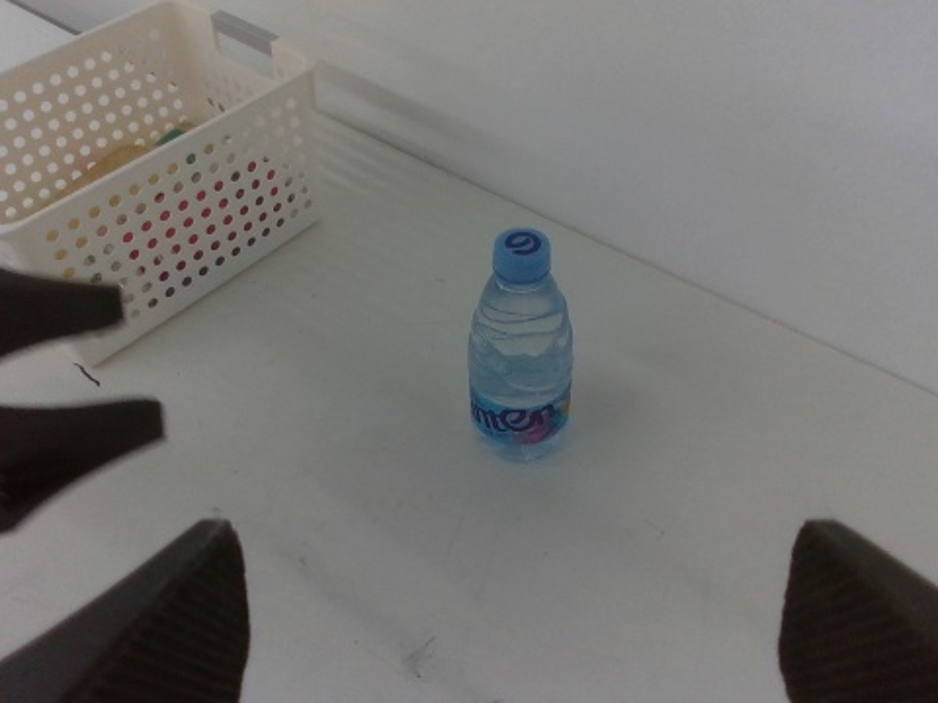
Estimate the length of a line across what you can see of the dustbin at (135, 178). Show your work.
True size ≈ 21.0 cm
Edges: (52, 51), (209, 289)
Size in the image = √((209 − 52)² + (289 − 51)²) = 285 px
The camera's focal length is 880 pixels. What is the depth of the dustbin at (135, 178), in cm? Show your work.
Distance = focal length × true size / size in the image = 880 × 21.0 / 285 = 64.8 cm
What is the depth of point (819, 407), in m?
0.61
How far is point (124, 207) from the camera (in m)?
0.57
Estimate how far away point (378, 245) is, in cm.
73.5
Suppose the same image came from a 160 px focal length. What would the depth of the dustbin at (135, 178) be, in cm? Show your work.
Distance = focal length × true size / size in the image = 160 × 21.0 / 285 = 11.8 cm
